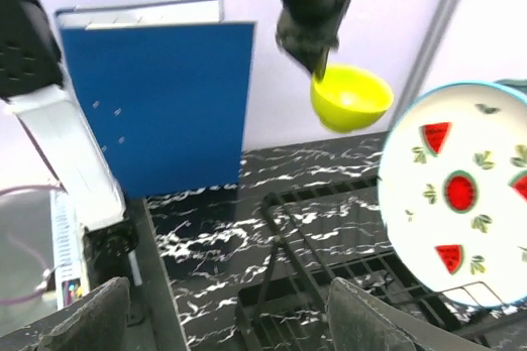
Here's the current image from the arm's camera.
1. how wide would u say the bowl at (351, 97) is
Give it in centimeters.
10.6 centimeters
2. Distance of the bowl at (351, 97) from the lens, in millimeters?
540 millimeters
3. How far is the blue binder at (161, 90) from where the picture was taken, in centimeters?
62.7 centimeters
